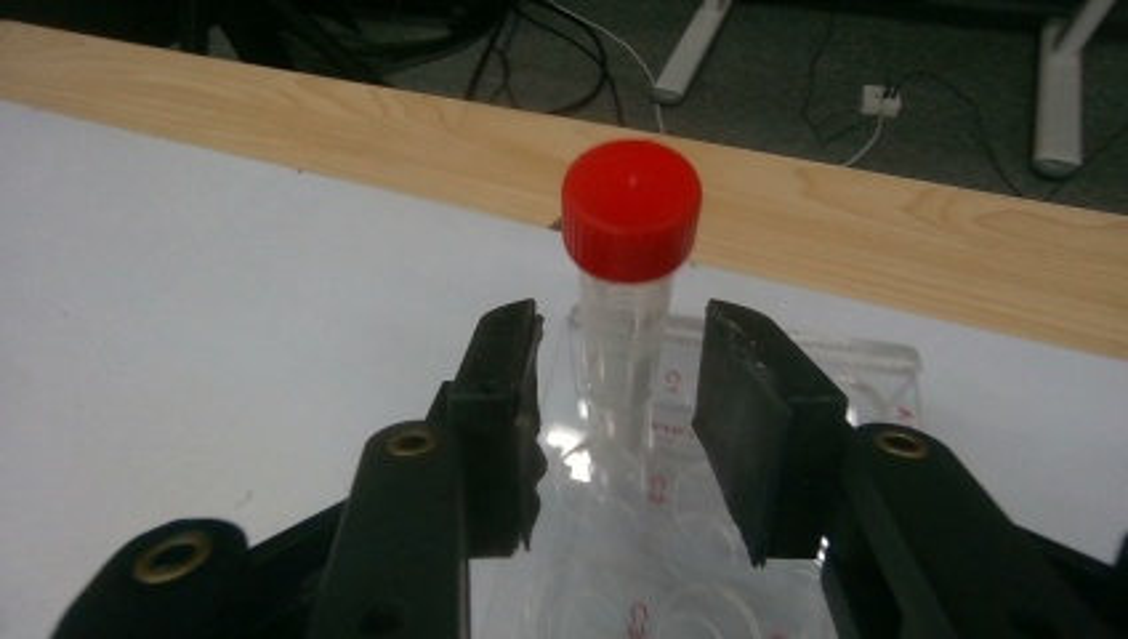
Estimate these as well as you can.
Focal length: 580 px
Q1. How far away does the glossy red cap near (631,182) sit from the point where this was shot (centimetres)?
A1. Roughly 8.5 cm

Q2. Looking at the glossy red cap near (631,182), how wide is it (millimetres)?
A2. Roughly 20 mm

